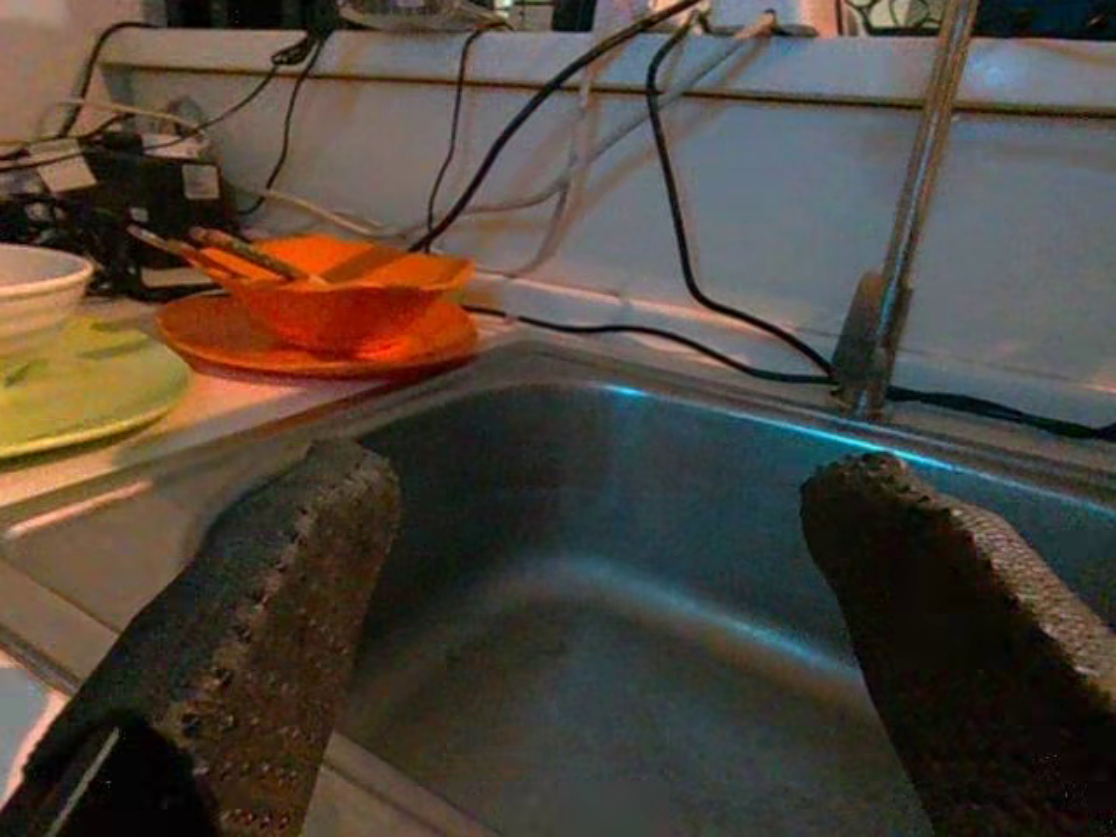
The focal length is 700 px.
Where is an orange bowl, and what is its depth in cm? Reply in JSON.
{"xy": [354, 314], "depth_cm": 44.8}
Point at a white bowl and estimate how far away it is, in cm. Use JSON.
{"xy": [32, 292], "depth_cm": 31.8}
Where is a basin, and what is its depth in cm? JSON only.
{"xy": [605, 653], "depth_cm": 46.8}
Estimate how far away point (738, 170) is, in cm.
49.6
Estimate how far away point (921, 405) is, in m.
0.48
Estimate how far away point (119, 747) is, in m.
0.05
